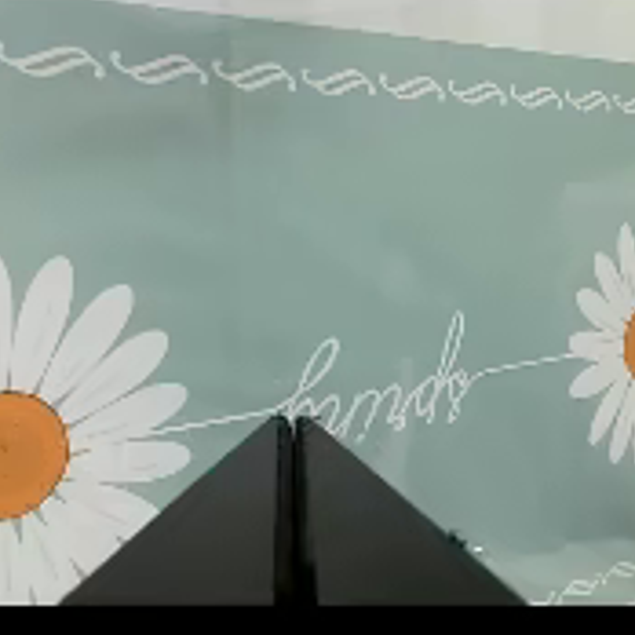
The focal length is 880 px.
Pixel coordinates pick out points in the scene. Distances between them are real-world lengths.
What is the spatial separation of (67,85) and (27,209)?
0.04m

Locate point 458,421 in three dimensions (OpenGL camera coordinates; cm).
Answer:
(5.7, -4.3, -36.0)

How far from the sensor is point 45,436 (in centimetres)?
25.9

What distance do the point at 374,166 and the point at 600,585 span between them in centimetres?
24.3

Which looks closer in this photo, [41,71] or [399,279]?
[41,71]

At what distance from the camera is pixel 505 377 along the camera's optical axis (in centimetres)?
37.4

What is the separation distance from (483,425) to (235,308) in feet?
0.43

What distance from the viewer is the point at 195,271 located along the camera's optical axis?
283 mm

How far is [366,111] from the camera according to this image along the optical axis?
1.045ft

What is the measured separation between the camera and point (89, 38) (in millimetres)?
256

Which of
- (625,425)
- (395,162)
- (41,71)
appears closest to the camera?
(41,71)

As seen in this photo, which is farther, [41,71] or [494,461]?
[494,461]

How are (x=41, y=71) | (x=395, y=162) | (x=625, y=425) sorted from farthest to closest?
(x=625, y=425) → (x=395, y=162) → (x=41, y=71)

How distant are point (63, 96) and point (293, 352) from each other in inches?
4.52

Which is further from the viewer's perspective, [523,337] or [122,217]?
[523,337]

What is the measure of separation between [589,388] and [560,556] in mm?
79

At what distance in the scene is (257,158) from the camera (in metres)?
0.29

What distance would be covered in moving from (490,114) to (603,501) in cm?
19.5

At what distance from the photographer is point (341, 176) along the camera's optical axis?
314 millimetres

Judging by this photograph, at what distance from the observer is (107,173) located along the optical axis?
0.26 m

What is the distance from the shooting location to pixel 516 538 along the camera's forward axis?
15.25 inches

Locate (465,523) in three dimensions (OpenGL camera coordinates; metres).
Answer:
(0.062, -0.086, -0.368)

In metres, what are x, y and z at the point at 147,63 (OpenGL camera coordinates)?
(-0.052, 0.078, -0.267)
